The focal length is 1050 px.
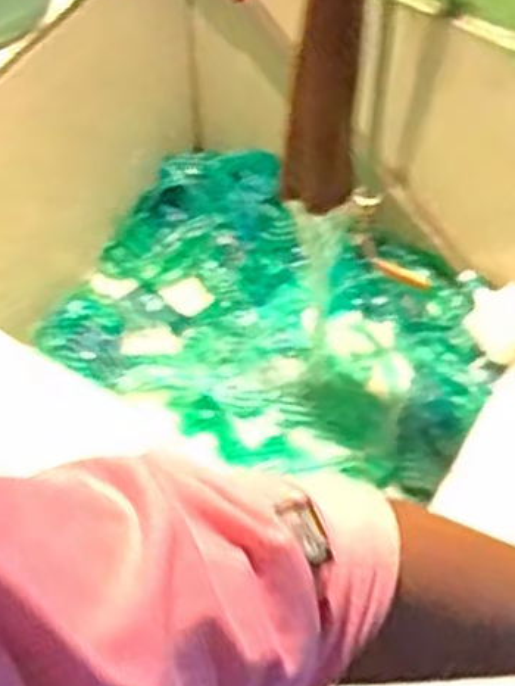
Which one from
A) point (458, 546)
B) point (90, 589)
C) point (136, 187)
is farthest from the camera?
point (136, 187)

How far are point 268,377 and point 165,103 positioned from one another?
0.332m

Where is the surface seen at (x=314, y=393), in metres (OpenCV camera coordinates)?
(0.063, 0.055, 1.150)

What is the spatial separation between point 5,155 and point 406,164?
1.426 feet

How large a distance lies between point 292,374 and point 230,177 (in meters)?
0.266

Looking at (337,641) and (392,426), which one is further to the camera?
(392,426)

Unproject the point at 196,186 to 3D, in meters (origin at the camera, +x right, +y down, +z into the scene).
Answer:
(-0.071, -0.184, 1.229)

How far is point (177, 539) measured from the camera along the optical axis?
0.329m

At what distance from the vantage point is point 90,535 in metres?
0.319

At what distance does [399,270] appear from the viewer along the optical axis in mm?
1182

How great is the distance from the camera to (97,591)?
1.006ft

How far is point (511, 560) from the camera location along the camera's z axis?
1.481ft

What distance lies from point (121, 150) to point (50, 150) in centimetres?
8.5

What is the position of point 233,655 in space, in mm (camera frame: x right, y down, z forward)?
(-7, 96, 328)

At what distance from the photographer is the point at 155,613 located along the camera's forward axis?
0.995ft

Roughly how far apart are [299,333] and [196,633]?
86.3cm

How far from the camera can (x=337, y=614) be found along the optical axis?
0.379 meters

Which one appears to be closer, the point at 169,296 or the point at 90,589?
the point at 90,589

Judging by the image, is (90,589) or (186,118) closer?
(90,589)

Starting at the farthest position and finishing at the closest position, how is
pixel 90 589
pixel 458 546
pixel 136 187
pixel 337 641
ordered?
pixel 136 187, pixel 458 546, pixel 337 641, pixel 90 589

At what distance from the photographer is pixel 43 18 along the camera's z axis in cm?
91.3

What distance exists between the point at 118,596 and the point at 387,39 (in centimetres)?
75.5

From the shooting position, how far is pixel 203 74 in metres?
1.159
